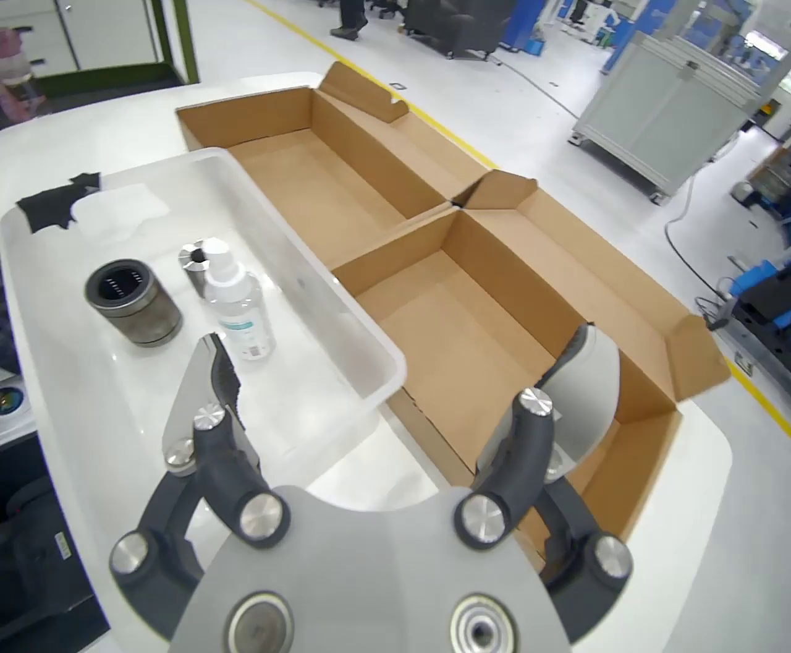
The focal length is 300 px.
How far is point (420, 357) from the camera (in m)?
0.321
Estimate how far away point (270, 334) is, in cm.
27.4
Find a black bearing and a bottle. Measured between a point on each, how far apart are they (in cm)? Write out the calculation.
Black bearing: at (132, 302), depth ≈ 22.7 cm
Bottle: at (236, 308), depth ≈ 21.4 cm
Difference across the image ≈ 9.1 cm
Depth difference = 22.7 - 21.4 = 1.3 cm
Total distance = √(difference across the image² + depth difference²) = √(9.1² + 1.3²) = 9.2 cm
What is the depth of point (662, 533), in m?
0.269
